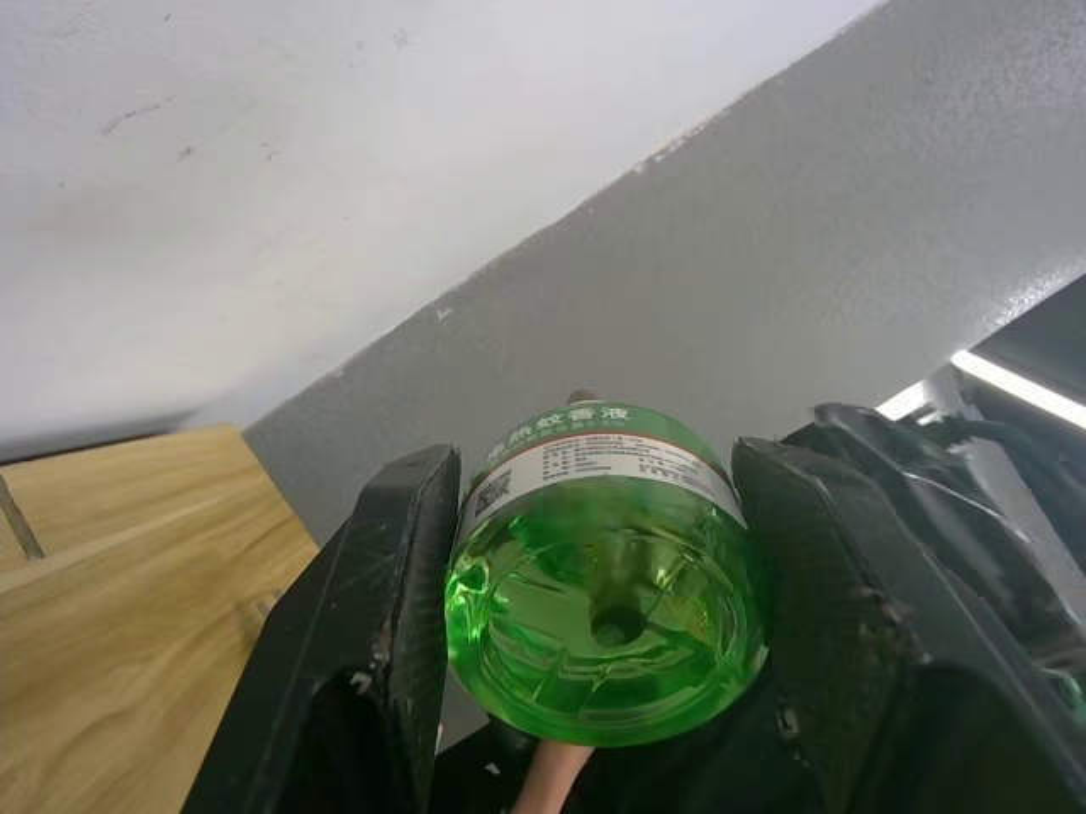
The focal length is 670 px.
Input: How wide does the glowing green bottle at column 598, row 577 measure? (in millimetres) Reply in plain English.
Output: About 38 mm.
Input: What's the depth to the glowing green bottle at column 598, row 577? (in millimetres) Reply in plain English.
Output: Depth: 85 mm.
